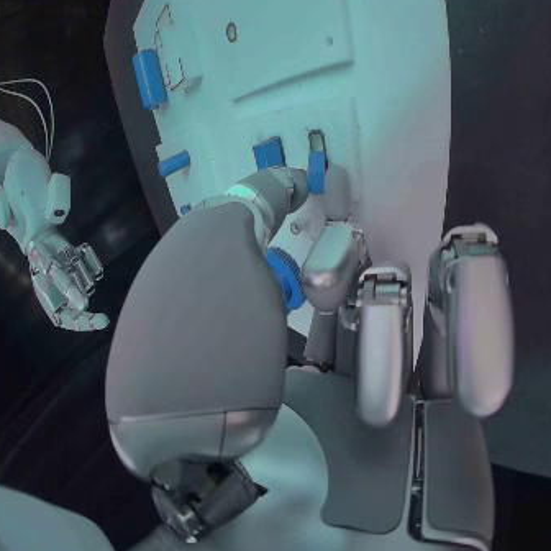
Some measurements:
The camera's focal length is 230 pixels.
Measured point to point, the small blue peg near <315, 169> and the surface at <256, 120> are 0.061 meters apart.
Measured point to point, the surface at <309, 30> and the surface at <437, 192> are 0.100 meters apart.
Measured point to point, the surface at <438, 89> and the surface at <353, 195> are 0.070 meters apart.
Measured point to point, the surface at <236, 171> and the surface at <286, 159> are 0.070 meters apart.
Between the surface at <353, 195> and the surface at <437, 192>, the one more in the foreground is the surface at <437, 192>.
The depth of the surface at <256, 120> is 0.146 meters.
